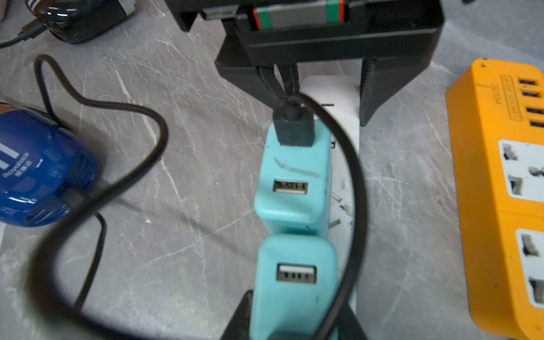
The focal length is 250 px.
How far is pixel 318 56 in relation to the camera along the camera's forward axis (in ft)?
0.292

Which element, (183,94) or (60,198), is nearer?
(60,198)

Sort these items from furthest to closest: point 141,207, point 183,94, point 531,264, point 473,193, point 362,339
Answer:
point 183,94 → point 141,207 → point 473,193 → point 531,264 → point 362,339

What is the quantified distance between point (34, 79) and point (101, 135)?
0.083m

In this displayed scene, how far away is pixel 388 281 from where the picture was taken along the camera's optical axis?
0.141 m

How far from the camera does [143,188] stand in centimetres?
17.2

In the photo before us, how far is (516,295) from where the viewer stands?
10.7 cm

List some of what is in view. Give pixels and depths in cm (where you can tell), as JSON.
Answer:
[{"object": "blue electric shaver", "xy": [14, 170], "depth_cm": 14.6}, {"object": "white power strip", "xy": [348, 127]}, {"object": "black shaver", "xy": [79, 4], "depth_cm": 20.0}, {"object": "orange power strip", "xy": [528, 213], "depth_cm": 11.9}]

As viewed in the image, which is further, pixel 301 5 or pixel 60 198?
pixel 60 198

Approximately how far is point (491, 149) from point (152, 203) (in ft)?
0.693

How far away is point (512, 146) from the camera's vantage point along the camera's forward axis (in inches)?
5.23

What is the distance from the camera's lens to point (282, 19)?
8.2 cm

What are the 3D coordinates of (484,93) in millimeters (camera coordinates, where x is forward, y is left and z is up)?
(147, -139, 46)

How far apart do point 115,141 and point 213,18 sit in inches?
5.29

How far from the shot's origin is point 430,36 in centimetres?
7.5

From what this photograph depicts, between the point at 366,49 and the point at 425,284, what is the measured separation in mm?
130

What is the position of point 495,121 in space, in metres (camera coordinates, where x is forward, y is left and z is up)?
(0.139, -0.138, 0.028)

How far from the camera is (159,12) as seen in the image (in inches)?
9.16
